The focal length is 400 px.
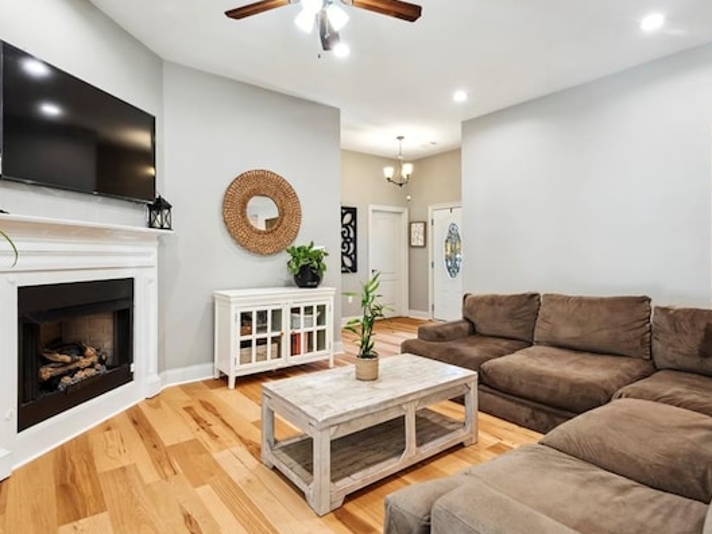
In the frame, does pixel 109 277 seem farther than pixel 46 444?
Yes

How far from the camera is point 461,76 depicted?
12.1 ft

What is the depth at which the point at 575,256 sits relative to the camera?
3.87 meters

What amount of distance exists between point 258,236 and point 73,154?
1.71 metres

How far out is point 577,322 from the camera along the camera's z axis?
300cm

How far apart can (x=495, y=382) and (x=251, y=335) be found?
2.08 m

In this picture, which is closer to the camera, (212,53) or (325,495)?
(325,495)

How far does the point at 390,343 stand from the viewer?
527 cm

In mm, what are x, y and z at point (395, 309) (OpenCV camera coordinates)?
(738, 775, 7313)

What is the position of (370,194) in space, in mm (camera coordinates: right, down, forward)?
(249, -1229, 6788)

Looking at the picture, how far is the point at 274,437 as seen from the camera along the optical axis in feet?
7.78

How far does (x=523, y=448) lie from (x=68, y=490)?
216 cm

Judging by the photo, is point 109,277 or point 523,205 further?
point 523,205

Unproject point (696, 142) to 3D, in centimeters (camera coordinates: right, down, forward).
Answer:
(272, -100, 308)

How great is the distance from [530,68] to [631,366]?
8.57ft

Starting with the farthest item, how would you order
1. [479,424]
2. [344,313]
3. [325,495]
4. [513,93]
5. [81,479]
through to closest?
[344,313] → [513,93] → [479,424] → [81,479] → [325,495]

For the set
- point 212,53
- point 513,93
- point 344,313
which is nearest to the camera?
point 212,53

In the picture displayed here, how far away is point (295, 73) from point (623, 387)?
3.57 metres

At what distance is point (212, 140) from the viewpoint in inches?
149

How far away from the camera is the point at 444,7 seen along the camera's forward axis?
2.65 m

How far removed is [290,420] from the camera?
2.01 meters

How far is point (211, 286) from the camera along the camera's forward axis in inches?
150

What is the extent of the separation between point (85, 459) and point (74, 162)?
1795mm
